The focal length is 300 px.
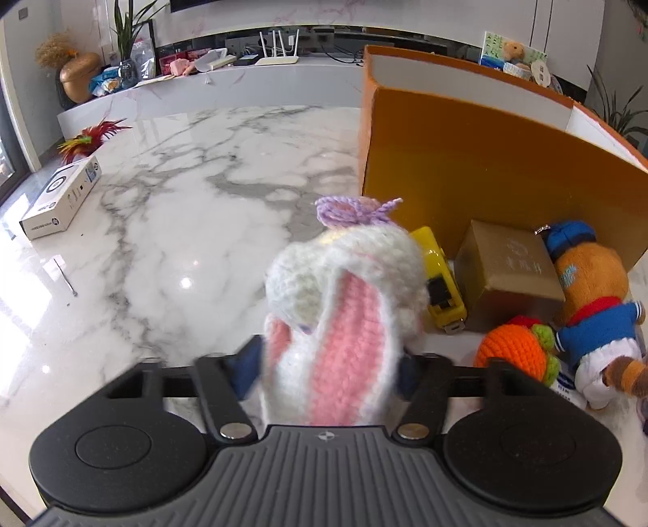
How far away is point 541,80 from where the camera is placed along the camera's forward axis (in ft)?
3.368

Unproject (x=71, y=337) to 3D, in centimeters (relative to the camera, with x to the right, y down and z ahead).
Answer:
(-18.3, 4.9, 15.8)

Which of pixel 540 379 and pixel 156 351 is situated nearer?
pixel 540 379

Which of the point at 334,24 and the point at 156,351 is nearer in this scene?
the point at 156,351

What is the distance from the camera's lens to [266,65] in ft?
3.708

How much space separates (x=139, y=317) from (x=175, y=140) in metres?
0.293

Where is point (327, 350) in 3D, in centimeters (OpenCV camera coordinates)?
(0.1, 2.7, 10.0)

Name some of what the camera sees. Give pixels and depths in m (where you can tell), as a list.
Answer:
- crocheted orange toy [514,349]: 0.122 m
- white crocheted rabbit [344,296]: 0.103 m
- gold box [510,272]: 0.146 m
- yellow tape measure [442,288]: 0.151 m
- orange open box [478,162]: 0.148 m
- white carton [61,199]

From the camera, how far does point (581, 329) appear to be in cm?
12.8

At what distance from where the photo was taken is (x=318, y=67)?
1122 mm

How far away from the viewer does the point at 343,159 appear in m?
0.304

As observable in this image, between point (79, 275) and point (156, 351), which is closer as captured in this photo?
point (156, 351)

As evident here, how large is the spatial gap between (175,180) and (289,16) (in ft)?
4.720

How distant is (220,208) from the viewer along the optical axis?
249 millimetres

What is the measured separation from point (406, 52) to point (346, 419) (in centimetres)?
34.6

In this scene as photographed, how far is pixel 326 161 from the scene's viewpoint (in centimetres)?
30.1

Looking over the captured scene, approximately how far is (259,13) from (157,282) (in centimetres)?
161.5

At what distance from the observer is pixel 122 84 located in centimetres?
119.9
